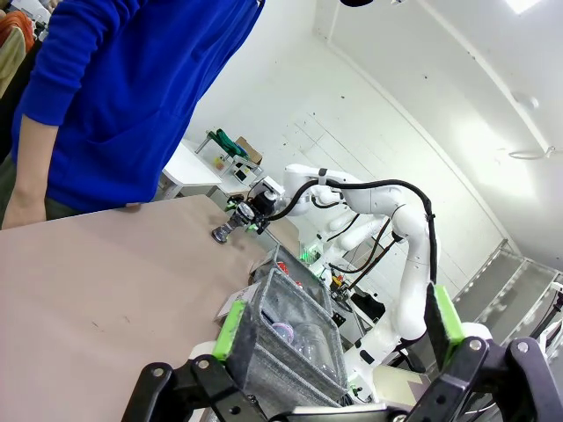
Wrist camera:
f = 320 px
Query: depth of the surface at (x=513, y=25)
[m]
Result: 1.36
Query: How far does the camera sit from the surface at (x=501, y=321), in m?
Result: 2.89
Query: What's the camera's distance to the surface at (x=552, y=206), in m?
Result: 2.35
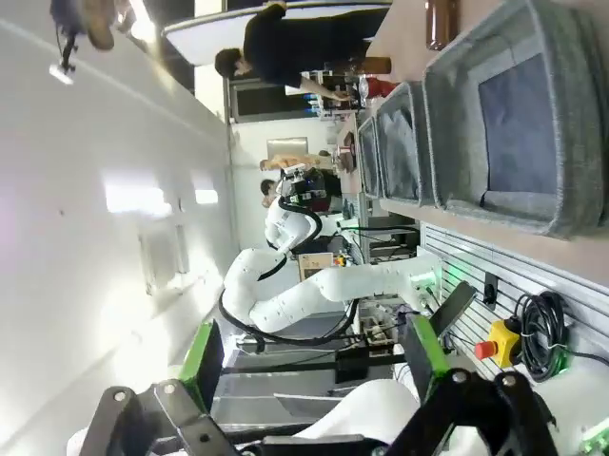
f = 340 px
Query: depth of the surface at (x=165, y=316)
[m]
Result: 3.04
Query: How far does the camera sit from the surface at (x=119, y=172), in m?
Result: 2.50
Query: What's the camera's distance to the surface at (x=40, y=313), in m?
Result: 1.45
